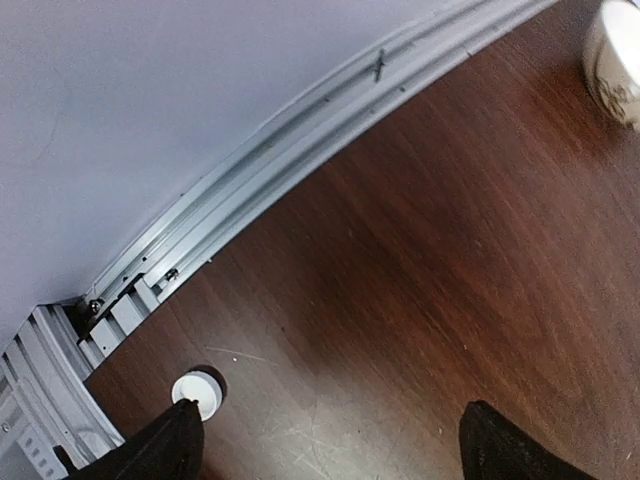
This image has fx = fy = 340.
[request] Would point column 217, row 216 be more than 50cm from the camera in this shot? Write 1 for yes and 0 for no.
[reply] 0
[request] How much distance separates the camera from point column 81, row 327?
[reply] ~21.4cm
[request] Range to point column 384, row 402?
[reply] ~18.9cm
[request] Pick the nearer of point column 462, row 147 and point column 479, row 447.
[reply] point column 479, row 447
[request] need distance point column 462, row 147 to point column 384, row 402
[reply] ~16.9cm
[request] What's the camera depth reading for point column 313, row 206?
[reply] ~19.8cm
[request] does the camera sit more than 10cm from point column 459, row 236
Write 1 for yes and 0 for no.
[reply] 1
